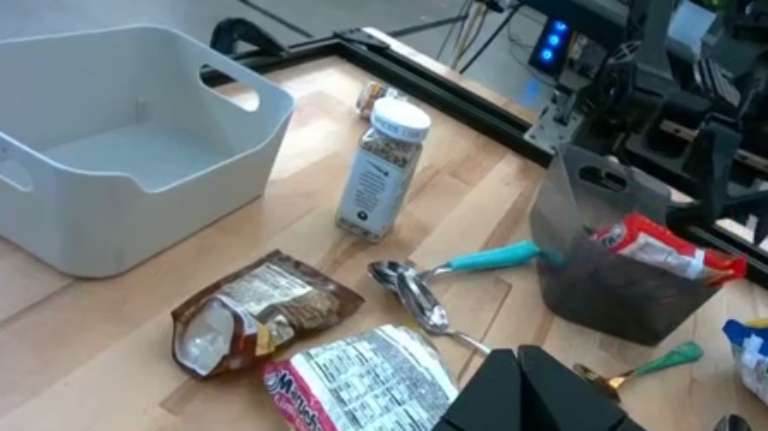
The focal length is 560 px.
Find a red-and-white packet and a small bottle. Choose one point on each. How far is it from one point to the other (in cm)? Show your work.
Red-and-white packet: pixel (638, 239), depth ≈ 41.5 cm
Small bottle: pixel (390, 146), depth ≈ 41.2 cm
Difference across the image ≈ 19.7 cm
Depth difference = 41.5 - 41.2 = 0.3 cm
Distance = sqrt(difference across the image^2 + depth difference^2) = sqrt(19.7^2 + 0.3^2) = 19.7 cm
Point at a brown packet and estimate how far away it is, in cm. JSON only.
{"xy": [275, 303], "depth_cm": 35.2}
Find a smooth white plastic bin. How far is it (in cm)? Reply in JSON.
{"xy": [97, 155], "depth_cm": 41.0}
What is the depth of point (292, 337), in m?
0.345
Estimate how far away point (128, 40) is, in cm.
41.1
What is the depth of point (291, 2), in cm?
344.5
